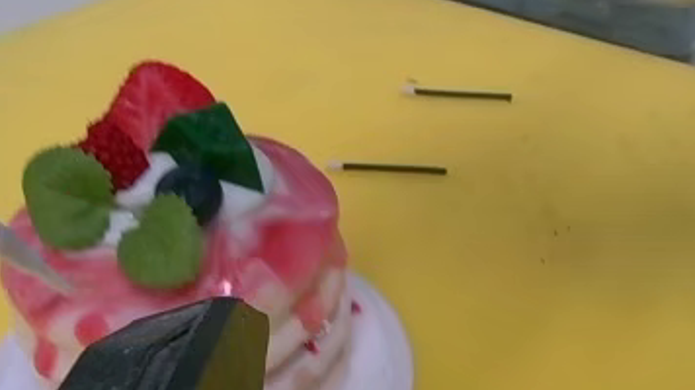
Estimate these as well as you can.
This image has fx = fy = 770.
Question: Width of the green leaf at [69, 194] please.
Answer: 2.0 centimeters

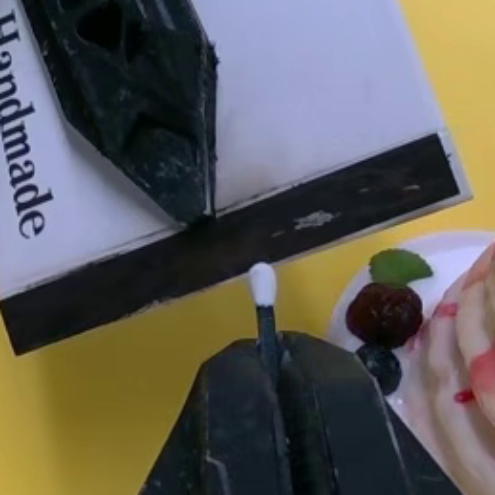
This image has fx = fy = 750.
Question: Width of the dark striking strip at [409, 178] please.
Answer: 1.0 centimeters

